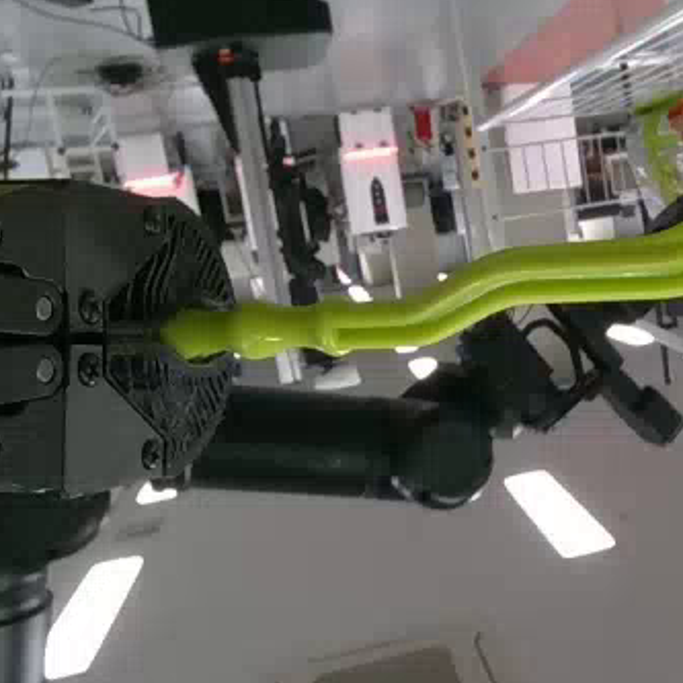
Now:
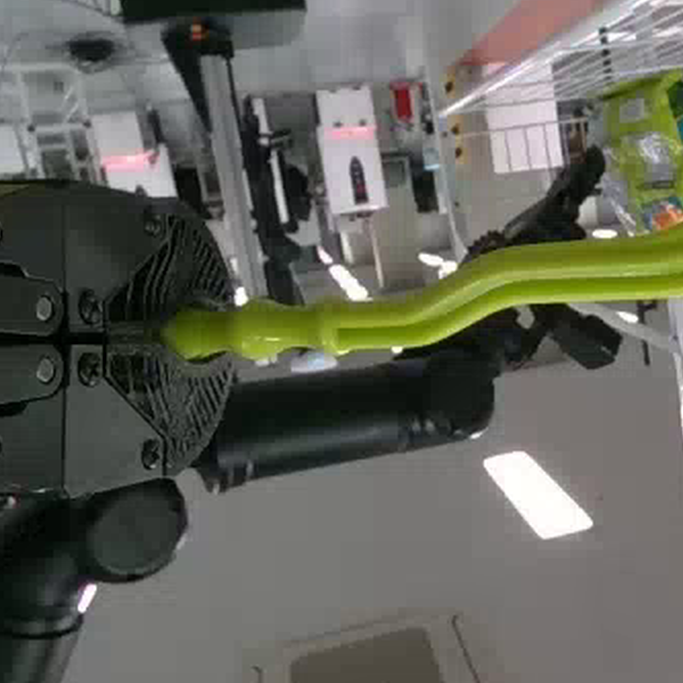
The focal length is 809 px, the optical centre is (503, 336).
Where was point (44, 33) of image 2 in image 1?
[76, 58]
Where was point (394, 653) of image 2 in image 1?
[417, 672]
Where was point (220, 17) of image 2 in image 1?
[248, 40]
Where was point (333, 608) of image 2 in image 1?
[355, 626]
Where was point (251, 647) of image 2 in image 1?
[274, 664]
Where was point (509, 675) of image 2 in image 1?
out of view
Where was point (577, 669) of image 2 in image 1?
out of view
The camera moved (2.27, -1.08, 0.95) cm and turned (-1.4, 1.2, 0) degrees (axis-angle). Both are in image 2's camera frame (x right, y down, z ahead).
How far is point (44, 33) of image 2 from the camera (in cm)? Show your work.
In image 1: (76, 58)
Lens distortion: small
With the camera's turn undone = (76, 58) rotated by (1.4, -1.2, 0) degrees = (50, 32)
Parallax in x = 50 - 44 = 6 px, too small to triangulate
Estimated depth ≈ 364.4 cm
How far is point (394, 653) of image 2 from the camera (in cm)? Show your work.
In image 1: (417, 672)
Lens distortion: small
With the camera's turn undone = (417, 672) rotated by (1.4, -1.2, 0) degrees = (401, 650)
Parallax in x = 401 - 394 = 7 px, too small to triangulate
Estimated depth ≈ 309.0 cm
